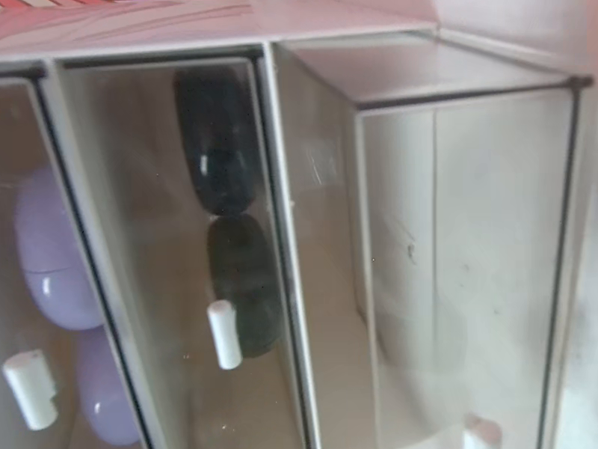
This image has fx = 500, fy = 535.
Depth comparison of pixel (263, 242) and pixel (160, 48): the farther is pixel (263, 242).
The real-world distance between pixel (263, 242) and pixel (160, 48) is approximately 6 centimetres.
Between pixel (186, 437) and pixel (250, 319), the one that lies farther from the camera is pixel (186, 437).
A straight line from pixel (210, 111) to pixel (186, 437) would be 11 centimetres long.
